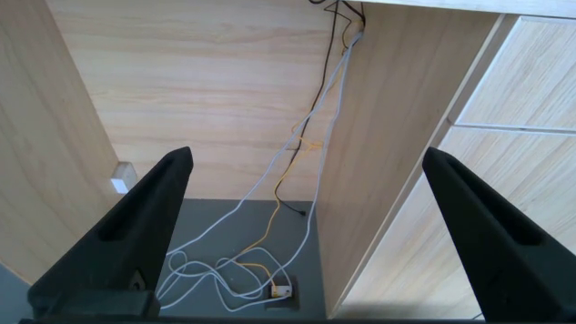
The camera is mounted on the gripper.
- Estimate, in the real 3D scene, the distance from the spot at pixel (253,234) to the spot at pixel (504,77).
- about 94.7 cm
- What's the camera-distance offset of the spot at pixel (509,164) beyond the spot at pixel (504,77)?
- about 8.7 cm
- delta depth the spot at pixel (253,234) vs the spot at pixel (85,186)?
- about 24.8 cm
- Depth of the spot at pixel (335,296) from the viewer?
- about 86.7 cm
